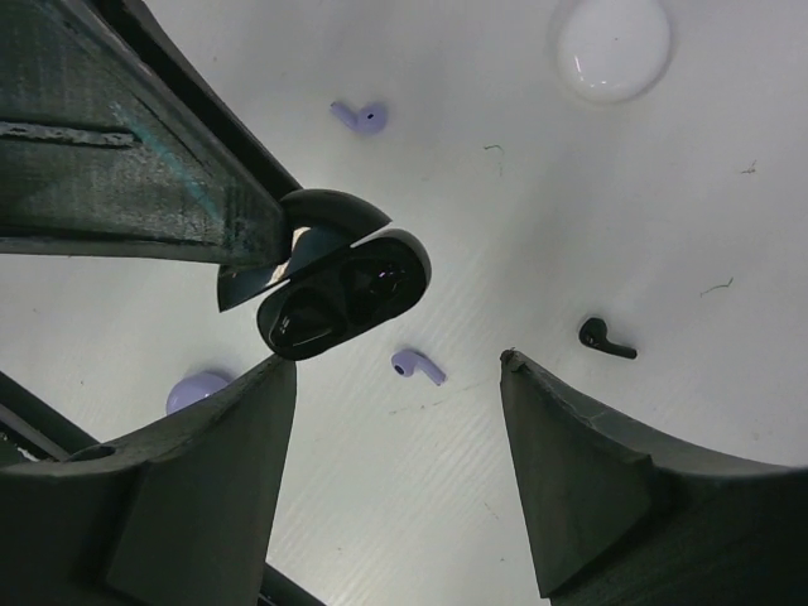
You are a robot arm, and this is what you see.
Moving straight along its axis, the tool tip reaches the level of the lavender earbud near (x=408, y=360) after 71 millimetres.
The gripper's remaining advance to be level with the black earbud near (x=594, y=335) is 68 millimetres.
Relative to the end effector, the black earbud near (x=594, y=335) falls on the right.
